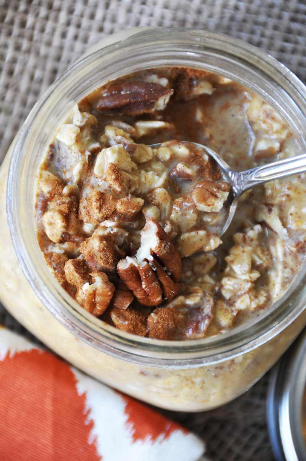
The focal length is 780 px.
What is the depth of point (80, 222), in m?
0.226
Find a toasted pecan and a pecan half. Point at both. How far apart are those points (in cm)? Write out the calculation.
Toasted pecan: pixel (134, 97), depth ≈ 23.1 cm
Pecan half: pixel (150, 267), depth ≈ 22.0 cm
Gap in the image plane ≈ 5.0 cm
Depth gap = 23.1 − 22.0 = 1.1 cm
Distance = √(gap in the image plane² + depth gap²) = √(5.0² + 1.1²) = 5.1 cm
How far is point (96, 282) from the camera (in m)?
0.218
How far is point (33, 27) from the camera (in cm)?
28.6
